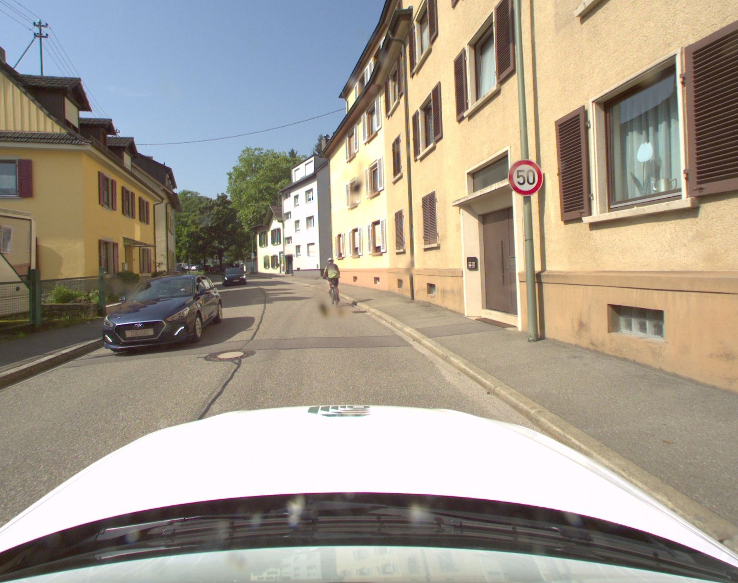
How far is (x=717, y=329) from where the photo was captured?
158 inches

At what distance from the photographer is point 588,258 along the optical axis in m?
5.67

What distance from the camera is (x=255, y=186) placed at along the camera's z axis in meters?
58.5

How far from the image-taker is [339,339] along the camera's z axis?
767cm

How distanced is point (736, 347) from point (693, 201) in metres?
1.44

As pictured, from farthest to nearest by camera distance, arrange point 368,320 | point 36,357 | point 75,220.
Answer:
1. point 75,220
2. point 368,320
3. point 36,357

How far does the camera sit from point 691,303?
4226 mm

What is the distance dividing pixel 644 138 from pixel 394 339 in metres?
4.94

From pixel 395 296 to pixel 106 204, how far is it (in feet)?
41.7

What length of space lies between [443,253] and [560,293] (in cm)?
492

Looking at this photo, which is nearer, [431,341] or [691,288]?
[691,288]

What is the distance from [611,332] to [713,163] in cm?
220

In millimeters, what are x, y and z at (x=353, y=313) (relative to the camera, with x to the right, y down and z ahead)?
(-538, 655, 11688)

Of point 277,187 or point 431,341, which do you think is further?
point 277,187

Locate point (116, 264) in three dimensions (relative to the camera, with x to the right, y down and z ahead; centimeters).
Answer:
(-1104, -116, 1556)

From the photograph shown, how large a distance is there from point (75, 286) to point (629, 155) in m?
15.7

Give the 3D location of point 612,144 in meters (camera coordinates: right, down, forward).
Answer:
(3.30, -2.00, 5.42)

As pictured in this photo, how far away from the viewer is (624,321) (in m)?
5.39

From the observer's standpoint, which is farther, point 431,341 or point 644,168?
point 431,341

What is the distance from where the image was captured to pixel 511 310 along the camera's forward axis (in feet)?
27.3

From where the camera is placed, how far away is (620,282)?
504cm

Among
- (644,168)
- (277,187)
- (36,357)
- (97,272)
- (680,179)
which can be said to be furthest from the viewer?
(277,187)

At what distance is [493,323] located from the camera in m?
8.20
